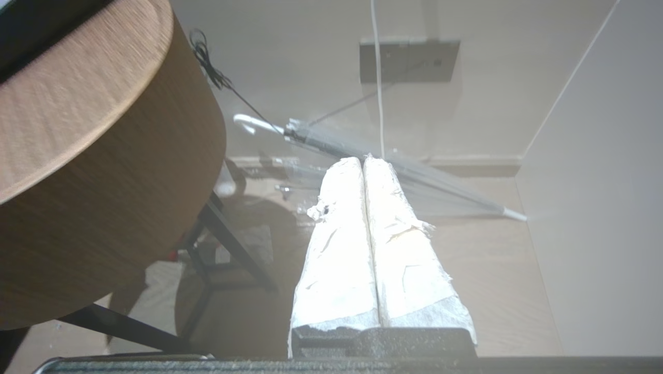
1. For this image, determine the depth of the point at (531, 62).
605 millimetres
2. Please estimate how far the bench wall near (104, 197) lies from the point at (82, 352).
719 millimetres
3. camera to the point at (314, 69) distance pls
645 millimetres
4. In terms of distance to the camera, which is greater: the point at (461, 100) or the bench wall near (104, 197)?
the point at (461, 100)
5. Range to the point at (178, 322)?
776 millimetres
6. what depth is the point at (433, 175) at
788 millimetres
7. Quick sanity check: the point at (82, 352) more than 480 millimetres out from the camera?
yep
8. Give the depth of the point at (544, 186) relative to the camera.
733 millimetres
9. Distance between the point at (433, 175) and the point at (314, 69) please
366 millimetres
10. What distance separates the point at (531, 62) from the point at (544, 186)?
280 millimetres
